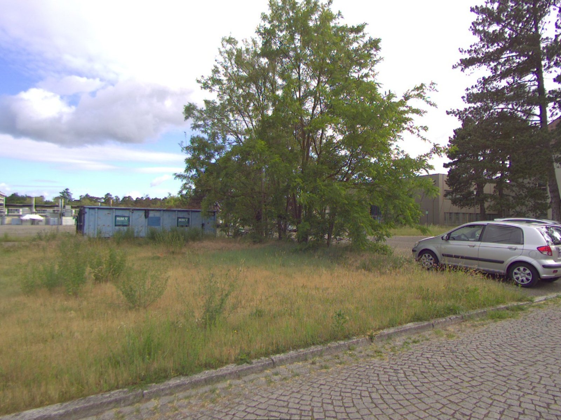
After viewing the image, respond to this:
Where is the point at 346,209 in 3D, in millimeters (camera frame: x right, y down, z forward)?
(1970, 0, 10320)

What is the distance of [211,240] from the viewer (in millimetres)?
14230

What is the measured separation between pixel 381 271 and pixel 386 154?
529cm

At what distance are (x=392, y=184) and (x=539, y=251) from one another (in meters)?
4.24

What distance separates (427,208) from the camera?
65.6 m

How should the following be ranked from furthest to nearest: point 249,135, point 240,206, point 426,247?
1. point 240,206
2. point 249,135
3. point 426,247

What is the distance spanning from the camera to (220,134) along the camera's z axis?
51.5 ft

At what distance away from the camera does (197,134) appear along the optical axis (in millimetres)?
17244

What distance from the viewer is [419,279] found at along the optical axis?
730 centimetres

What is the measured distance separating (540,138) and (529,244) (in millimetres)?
22916

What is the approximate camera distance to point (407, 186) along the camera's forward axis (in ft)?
36.9

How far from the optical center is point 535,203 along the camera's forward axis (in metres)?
45.7

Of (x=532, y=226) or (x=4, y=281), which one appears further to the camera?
(x=532, y=226)

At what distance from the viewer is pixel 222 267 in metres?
9.38

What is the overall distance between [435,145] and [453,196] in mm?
43791

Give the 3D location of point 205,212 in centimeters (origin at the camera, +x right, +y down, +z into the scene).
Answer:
(-339, 12, 1553)

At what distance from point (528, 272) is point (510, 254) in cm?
52

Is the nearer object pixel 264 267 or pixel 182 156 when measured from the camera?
pixel 264 267

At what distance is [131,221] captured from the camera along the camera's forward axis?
1680cm

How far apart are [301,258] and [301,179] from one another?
2.58 m

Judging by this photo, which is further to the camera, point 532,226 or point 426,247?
point 426,247

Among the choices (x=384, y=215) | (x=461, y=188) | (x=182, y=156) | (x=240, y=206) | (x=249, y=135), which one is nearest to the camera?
(x=384, y=215)

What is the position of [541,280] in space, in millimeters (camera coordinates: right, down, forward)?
(6413, 1686, 8556)
